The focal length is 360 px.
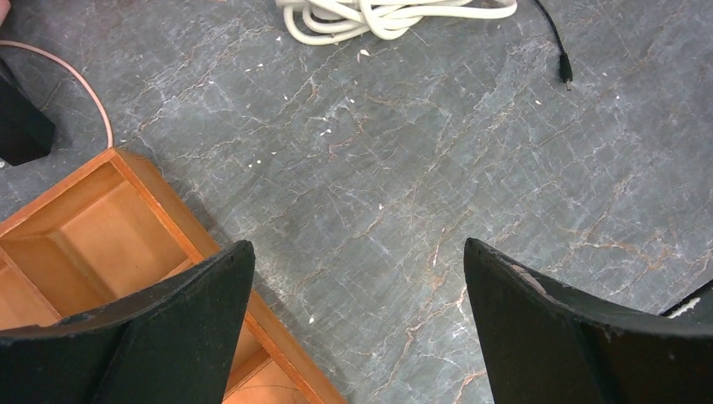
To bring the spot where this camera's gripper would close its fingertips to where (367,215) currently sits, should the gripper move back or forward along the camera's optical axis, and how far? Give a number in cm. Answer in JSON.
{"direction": "forward", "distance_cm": 14.8}

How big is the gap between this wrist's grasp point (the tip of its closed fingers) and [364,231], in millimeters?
147

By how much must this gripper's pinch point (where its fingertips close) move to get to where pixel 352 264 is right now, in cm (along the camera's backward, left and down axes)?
(-14.5, 0.6, 3.1)

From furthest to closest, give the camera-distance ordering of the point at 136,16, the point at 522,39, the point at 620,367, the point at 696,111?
the point at 696,111, the point at 522,39, the point at 136,16, the point at 620,367

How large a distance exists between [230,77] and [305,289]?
0.586 ft

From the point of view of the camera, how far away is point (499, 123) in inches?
12.37

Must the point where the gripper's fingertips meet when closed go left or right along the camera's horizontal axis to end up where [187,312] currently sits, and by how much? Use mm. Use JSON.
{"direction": "left", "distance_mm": 42}

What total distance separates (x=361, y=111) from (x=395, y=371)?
215 mm

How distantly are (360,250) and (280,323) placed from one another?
0.277 ft

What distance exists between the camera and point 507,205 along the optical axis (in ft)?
1.027

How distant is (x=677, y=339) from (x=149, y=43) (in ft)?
1.119

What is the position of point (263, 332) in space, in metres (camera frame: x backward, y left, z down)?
(-0.239, 0.065, 0.085)

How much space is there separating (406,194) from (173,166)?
0.606 ft

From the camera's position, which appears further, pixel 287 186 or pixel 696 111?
pixel 696 111

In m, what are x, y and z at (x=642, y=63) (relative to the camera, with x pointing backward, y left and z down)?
(-0.334, -0.260, -0.130)

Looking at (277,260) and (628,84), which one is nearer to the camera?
(277,260)

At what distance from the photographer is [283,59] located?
29.2 centimetres

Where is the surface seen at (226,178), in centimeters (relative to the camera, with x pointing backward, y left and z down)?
(-28.4, 10.6, -1.9)

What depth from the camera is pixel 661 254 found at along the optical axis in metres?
0.331

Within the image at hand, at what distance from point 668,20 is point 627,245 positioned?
21.5cm

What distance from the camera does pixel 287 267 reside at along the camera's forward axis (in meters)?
0.288

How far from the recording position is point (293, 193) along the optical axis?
0.290m

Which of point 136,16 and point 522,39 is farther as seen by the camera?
point 522,39

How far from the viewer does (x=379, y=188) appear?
0.981ft

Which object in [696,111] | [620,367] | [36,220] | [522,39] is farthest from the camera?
[696,111]

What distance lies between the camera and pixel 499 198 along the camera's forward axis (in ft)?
1.024

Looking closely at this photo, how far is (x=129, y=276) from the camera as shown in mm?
271
